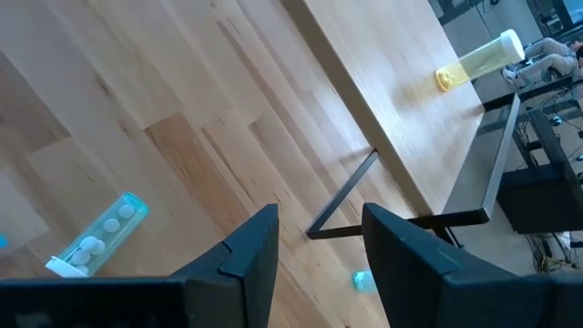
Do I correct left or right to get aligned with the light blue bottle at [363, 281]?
right
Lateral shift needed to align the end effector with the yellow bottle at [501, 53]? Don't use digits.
six inches right
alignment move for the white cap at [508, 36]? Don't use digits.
six inches right, three inches up
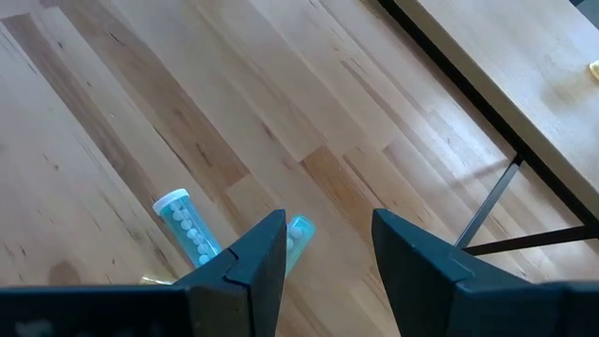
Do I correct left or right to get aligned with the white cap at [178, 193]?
left
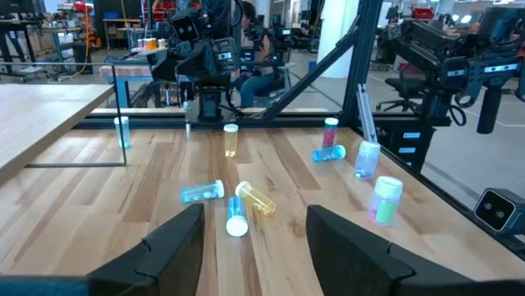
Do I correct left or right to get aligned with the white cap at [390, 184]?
right
